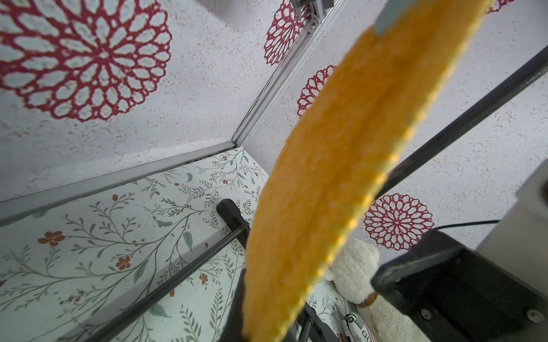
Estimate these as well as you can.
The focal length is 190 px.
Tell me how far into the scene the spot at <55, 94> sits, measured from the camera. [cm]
Roughly 19.9 cm.
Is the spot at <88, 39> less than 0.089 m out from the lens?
No.
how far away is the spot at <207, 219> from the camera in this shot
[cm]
I'd say 34.9 cm.
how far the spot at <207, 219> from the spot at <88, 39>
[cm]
~27.2 cm
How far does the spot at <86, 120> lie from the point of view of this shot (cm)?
Estimated at 24.1 cm.
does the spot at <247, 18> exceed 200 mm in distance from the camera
Yes.
